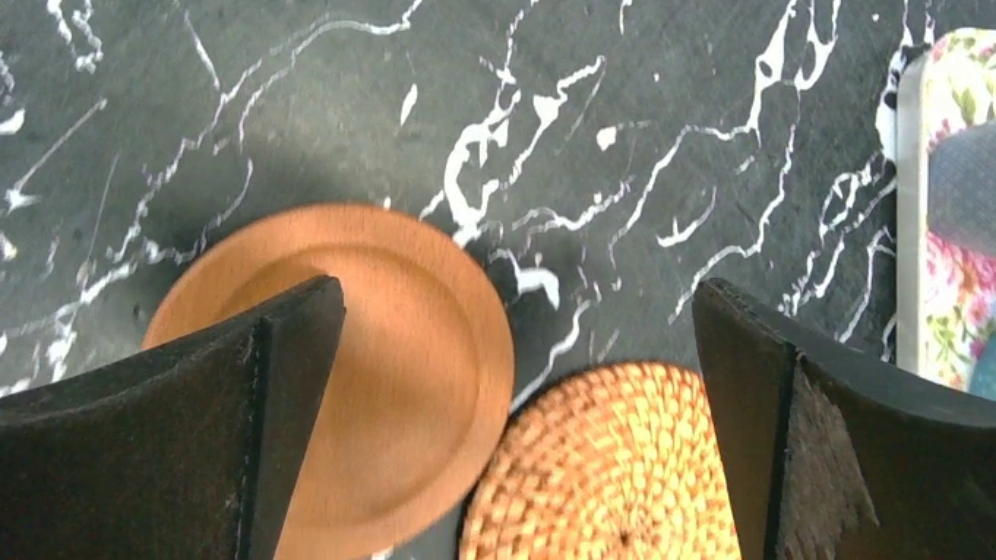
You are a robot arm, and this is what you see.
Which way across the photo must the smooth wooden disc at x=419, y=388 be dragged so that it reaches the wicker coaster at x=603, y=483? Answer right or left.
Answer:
right
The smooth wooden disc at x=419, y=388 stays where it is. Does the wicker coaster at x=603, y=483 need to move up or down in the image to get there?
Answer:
up
